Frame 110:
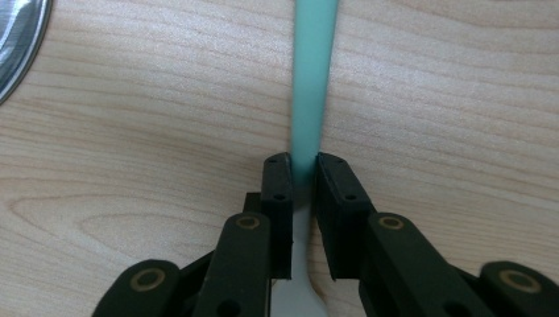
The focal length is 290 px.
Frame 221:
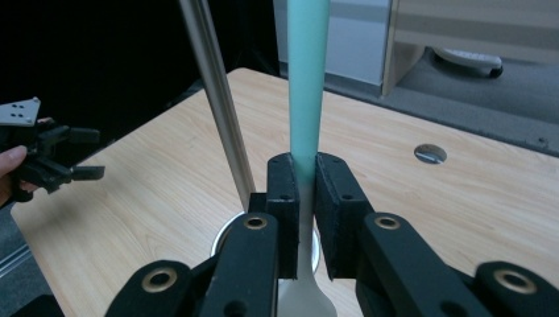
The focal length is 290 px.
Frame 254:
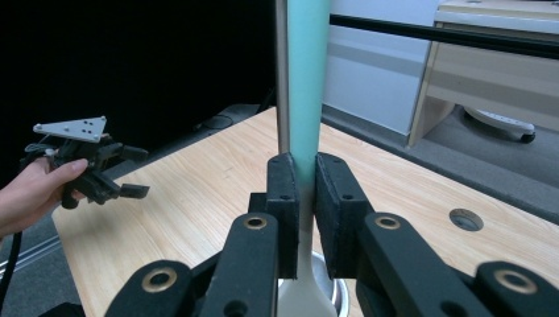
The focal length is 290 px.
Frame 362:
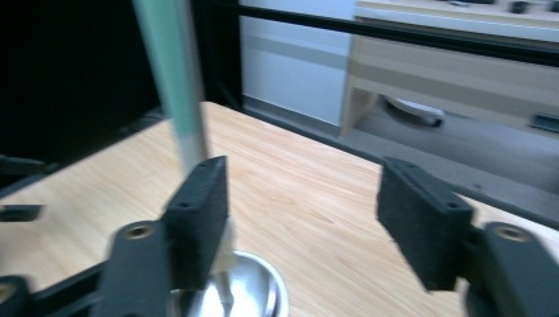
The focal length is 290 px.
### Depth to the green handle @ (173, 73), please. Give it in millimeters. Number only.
111

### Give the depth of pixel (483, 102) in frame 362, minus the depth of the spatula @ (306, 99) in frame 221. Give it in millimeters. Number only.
1149

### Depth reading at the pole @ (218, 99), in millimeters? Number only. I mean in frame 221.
221

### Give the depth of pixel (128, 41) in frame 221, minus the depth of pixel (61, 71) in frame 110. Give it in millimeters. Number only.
1221

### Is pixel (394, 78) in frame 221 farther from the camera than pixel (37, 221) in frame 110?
yes

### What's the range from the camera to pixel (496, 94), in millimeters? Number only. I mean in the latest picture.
1196

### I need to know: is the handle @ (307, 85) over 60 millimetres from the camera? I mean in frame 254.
yes

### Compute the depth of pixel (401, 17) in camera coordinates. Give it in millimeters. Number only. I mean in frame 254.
1354

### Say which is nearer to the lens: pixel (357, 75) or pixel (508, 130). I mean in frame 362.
pixel (357, 75)

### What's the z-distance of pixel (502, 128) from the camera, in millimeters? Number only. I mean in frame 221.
1342

